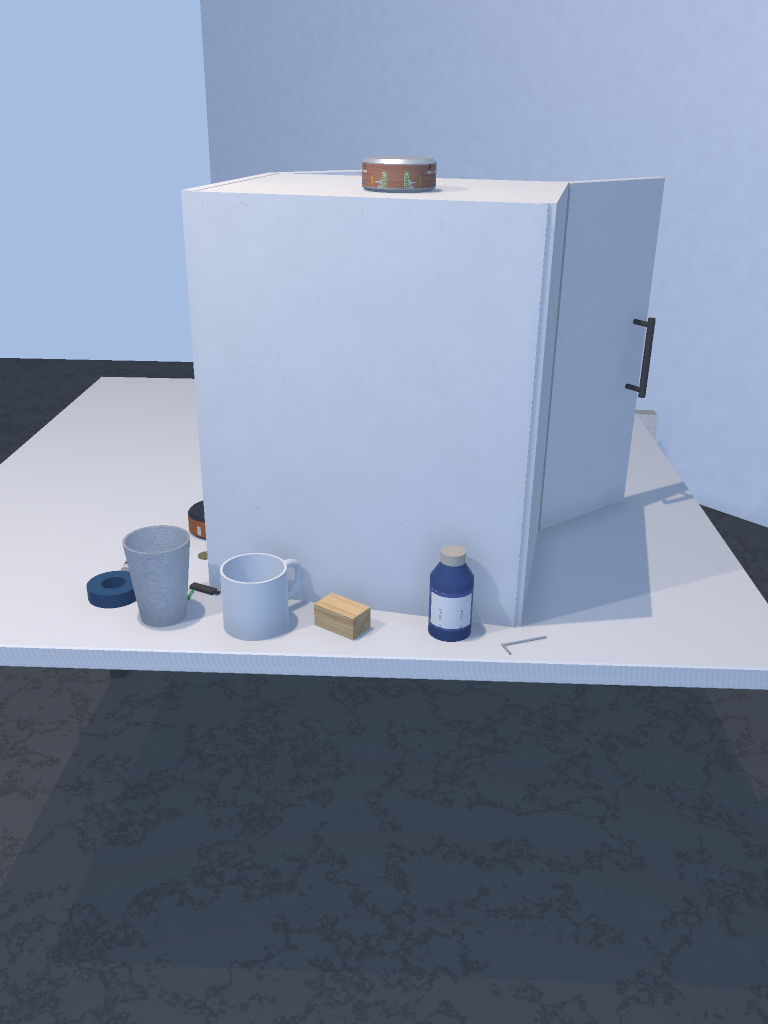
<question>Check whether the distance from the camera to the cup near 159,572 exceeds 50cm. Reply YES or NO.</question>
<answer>YES</answer>
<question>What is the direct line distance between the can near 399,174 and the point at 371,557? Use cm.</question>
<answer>45.1</answer>
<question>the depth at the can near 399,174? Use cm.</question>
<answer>101.7</answer>
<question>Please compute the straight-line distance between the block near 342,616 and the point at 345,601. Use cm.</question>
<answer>3.1</answer>
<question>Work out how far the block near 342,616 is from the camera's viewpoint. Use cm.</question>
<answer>111.0</answer>
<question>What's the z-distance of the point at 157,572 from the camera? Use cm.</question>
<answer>109.5</answer>
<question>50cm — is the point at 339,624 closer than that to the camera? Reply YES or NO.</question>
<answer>NO</answer>
